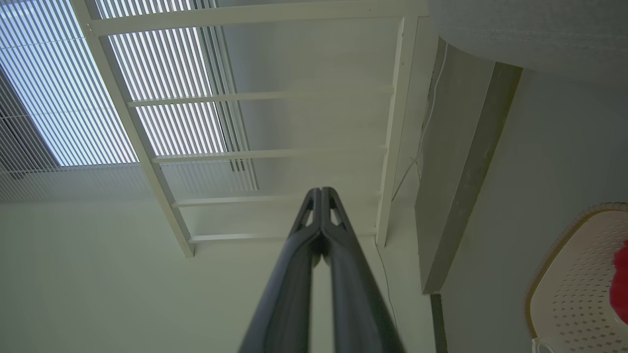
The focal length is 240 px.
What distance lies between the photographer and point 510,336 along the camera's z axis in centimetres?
60.9

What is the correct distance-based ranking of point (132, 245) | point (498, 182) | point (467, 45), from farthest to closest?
point (132, 245)
point (498, 182)
point (467, 45)

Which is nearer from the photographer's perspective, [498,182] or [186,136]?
[498,182]

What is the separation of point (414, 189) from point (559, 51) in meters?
0.958

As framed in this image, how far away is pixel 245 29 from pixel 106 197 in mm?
1112

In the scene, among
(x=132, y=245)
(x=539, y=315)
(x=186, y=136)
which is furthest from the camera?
(x=132, y=245)

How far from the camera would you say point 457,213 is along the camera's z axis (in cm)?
76.4

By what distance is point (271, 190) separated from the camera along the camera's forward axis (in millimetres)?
1108

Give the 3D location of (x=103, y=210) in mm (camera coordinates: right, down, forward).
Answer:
(-1076, 174, 1194)

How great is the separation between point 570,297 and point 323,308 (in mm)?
803

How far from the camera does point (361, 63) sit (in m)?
0.879

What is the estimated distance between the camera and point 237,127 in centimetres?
87.8

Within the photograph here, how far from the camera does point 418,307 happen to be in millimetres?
980

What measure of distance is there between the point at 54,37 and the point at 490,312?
5.790ft

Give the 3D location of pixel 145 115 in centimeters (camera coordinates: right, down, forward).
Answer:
(-57.4, -20.4, 80.5)

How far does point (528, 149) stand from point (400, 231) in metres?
0.602

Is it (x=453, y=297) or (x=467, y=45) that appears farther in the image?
(x=453, y=297)

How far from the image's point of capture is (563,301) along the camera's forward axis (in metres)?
0.371

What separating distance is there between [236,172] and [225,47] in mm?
493

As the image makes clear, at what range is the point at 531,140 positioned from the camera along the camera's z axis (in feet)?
1.743

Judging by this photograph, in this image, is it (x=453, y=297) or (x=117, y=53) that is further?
(x=453, y=297)

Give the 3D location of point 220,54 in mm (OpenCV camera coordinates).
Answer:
(-294, -380, 741)

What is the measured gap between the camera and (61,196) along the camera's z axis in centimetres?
121.8
